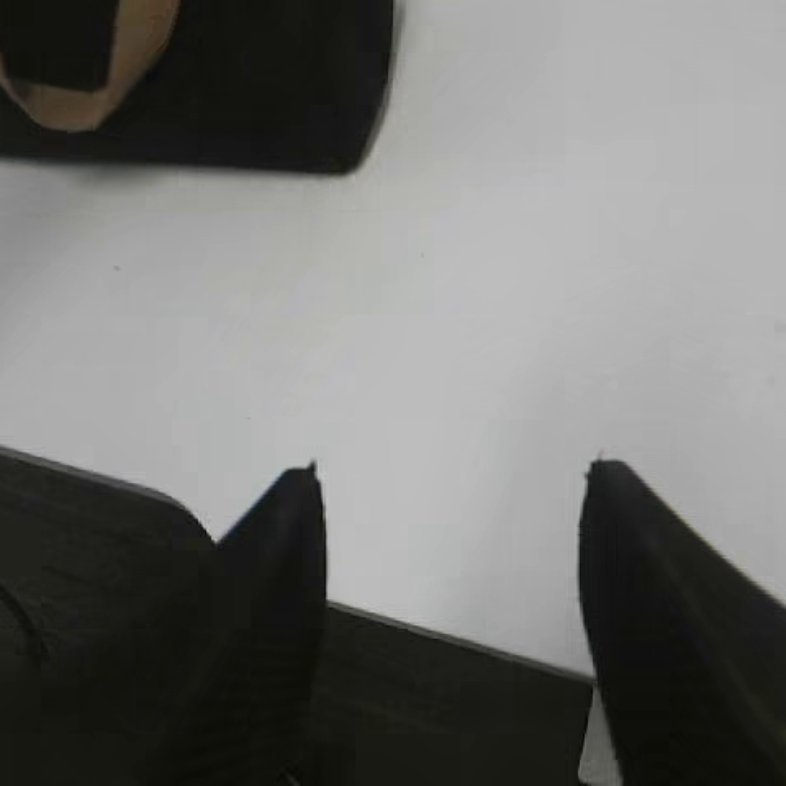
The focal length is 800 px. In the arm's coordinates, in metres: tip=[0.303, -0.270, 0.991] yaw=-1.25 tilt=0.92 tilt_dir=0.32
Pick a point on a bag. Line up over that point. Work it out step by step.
Bag: at (69, 58)
Where the gripper would land: (452, 693)
Gap right in the image ≈ -0.179 m
Gap up in the image ≈ 0.282 m
Image right, in the arm's axes = (cos(yaw), sin(yaw)) = (cos(-1.25), sin(-1.25)) = (0.315, -0.949)
Image up, in the arm's axes = (-sin(yaw), cos(yaw)) = (0.949, 0.315)
Move = gap right × image right + gap up × image up = -0.179 × (0.315, -0.949) + 0.282 × (0.949, 0.315) = (0.211, 0.259) m
New position = tip + move = (0.303, -0.270) + (0.211, 0.259) = (0.514, -0.011) m
Distance to move = √(0.211² + 0.259²) = 0.334 m
Lined up before the move (within 0.02 m)? 0.334 ≥ 0.02, so no
